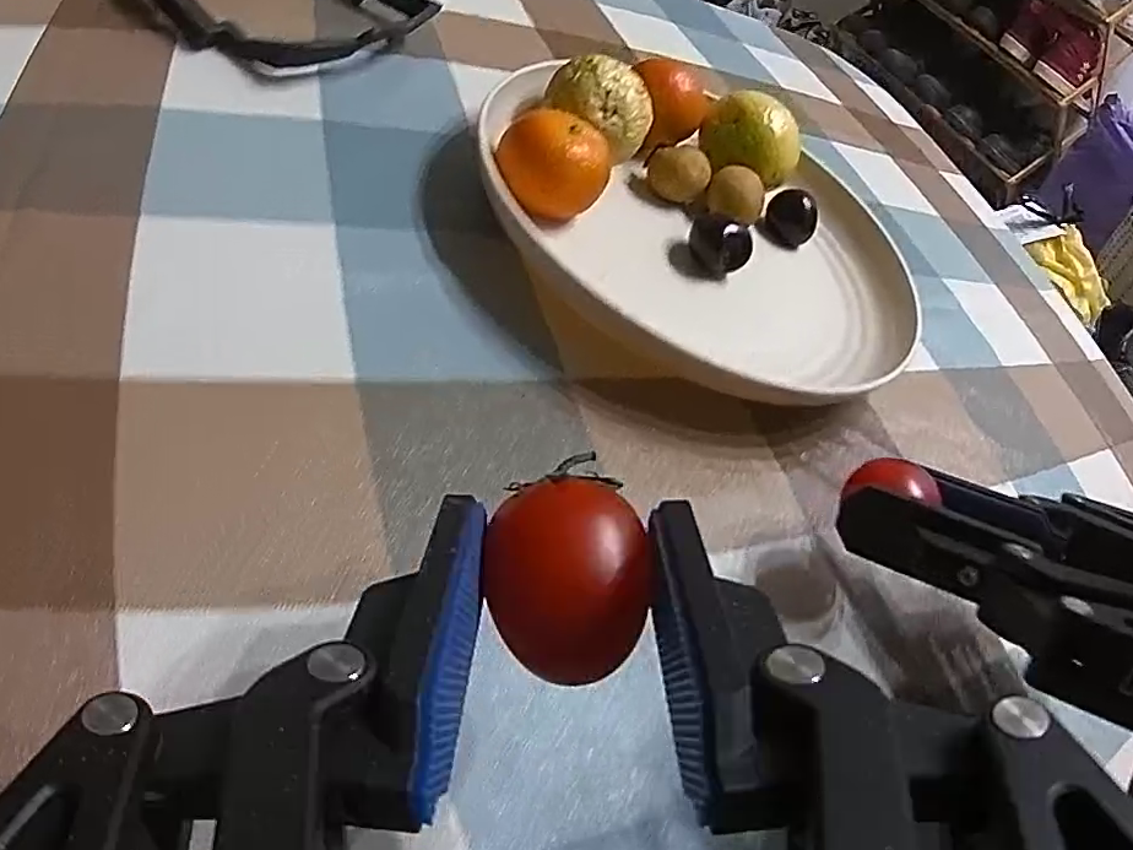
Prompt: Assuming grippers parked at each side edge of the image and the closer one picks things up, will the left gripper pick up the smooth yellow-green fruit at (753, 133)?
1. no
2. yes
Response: 1.

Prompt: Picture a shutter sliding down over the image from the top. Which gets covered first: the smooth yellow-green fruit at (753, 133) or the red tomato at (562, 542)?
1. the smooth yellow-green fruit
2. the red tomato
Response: 1.

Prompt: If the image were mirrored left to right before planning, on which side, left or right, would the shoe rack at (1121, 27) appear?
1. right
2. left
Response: 2.

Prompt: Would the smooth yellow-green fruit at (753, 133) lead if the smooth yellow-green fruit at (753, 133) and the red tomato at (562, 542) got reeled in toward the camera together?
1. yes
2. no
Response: 2.

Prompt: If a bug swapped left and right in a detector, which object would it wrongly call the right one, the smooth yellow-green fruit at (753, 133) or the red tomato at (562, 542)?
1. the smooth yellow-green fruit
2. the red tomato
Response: 2.

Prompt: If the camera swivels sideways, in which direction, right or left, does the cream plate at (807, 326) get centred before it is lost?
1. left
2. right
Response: 2.

